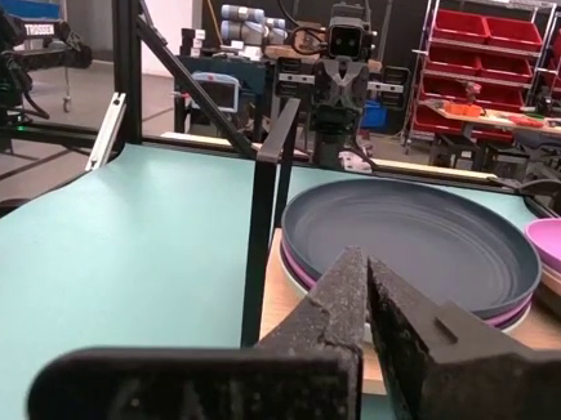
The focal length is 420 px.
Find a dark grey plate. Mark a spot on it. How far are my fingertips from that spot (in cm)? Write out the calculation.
Where the fingertips would meet: pixel (358, 261), depth ~ 10.9 cm
Dark grey plate: pixel (442, 240), depth ~ 35.4 cm
Ahead = object depth - fingertip depth = 35.4 - 10.9 = 24.5 cm
Right of the fingertips ~ 9.6 cm
Down from the fingertips ~ 2.4 cm
Total distance = sqrt(ahead**2 + right**2 + down**2) = sqrt(24.5**2 + 9.6**2 + 2.4**2) = 26.4 cm
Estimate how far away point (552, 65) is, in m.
3.753
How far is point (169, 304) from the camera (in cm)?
36.3
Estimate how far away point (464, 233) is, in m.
0.358
